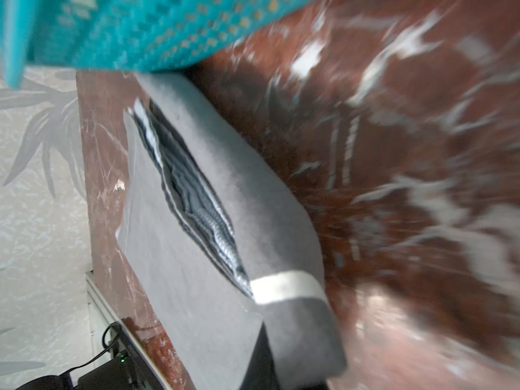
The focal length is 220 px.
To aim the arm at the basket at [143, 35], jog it 8.0 cm left and 10.8 cm up.
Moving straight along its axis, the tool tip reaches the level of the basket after 8.5 cm.
